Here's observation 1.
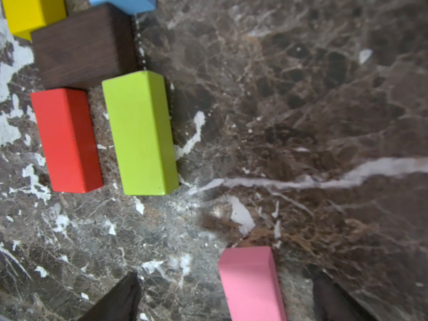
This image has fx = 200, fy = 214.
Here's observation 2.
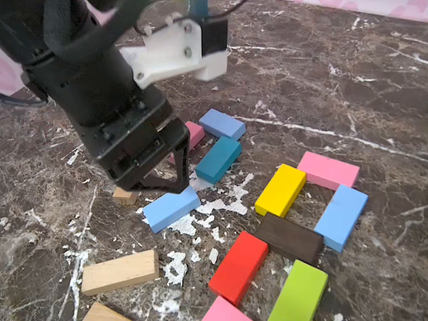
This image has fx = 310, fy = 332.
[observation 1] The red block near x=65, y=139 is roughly 3 centimetres across.
